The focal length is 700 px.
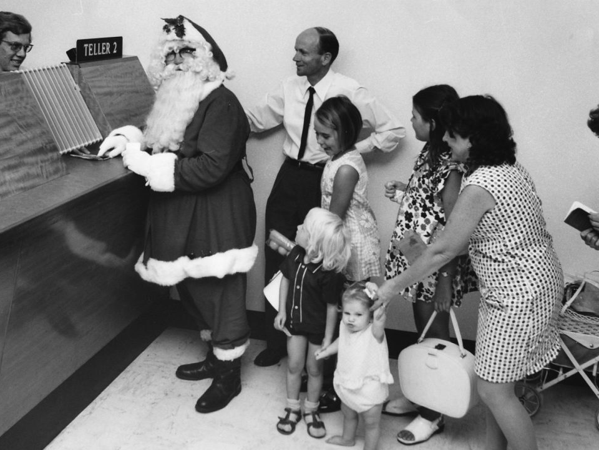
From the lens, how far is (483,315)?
9.69 feet

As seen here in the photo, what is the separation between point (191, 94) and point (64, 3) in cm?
170

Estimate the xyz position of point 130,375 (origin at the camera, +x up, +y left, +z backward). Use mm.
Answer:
(-895, 1003, -4159)

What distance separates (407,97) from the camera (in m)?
4.12

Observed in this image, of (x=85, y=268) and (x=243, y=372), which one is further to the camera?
(x=243, y=372)

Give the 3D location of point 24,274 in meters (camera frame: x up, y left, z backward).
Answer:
(-0.21, 1.19, -3.02)

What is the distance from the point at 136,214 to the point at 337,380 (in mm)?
1538

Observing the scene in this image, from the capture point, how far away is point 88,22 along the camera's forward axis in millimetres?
4648

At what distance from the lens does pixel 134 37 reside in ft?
15.0

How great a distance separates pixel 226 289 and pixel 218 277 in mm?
89

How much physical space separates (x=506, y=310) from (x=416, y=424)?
3.43ft

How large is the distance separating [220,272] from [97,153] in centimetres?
94

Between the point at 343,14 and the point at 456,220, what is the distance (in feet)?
6.21

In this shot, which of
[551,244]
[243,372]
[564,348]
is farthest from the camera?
[243,372]

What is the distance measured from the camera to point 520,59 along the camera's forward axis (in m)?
3.91

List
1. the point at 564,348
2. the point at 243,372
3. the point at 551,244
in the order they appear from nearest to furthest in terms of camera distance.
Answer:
the point at 551,244 → the point at 564,348 → the point at 243,372

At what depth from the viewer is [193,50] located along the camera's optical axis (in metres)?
3.61

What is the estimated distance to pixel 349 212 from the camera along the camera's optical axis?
3617 mm

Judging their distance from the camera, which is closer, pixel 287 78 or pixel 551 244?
pixel 551 244

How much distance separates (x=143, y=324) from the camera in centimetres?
446

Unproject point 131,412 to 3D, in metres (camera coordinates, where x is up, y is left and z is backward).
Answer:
(-1.01, 0.91, -3.77)

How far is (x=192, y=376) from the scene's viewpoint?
163 inches
